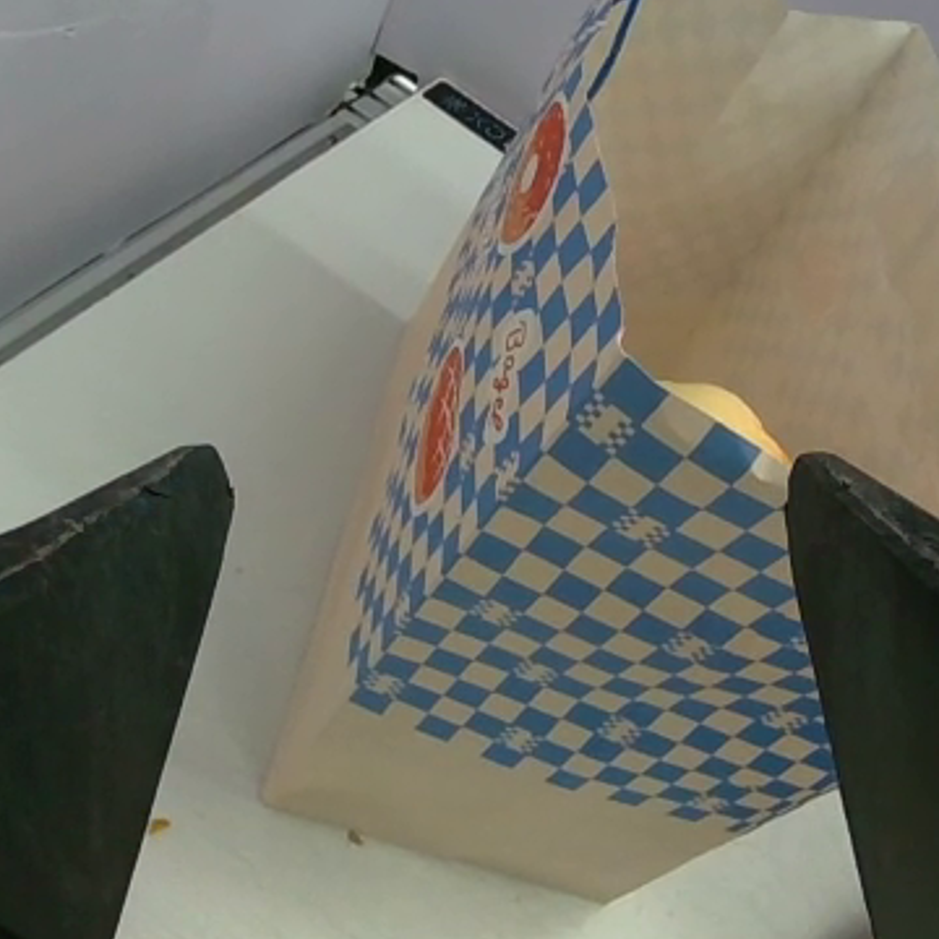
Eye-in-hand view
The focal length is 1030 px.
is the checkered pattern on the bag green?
No, the checks are blue.
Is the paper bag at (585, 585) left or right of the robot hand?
right
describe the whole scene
An open tan paper bag with a blue checkered print and red bagel-style pictures sits on a white surface between two dark gripper fingers. Something pale yellow is just visible inside the bag, and a few small brown crumbs lie near its base. Behind it are a pale wall and a white panel with a dark label at its upper edge.
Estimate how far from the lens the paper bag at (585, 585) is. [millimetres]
261 mm
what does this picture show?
A gripper's two dark fingers on either side of an open, blue-checkered paper bakery bag on a white surface.
